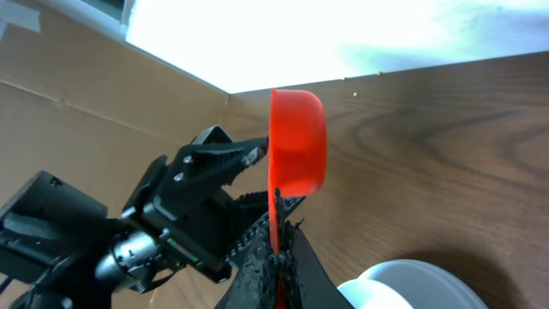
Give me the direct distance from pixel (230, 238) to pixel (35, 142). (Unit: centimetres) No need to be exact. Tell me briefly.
78 centimeters
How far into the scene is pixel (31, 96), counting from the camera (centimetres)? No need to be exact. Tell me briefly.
71 centimeters or so.
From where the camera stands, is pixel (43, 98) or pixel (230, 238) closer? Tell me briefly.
Pixel (230, 238) is closest.
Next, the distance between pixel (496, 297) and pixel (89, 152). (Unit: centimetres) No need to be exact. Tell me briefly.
Straight line: 91 centimeters.
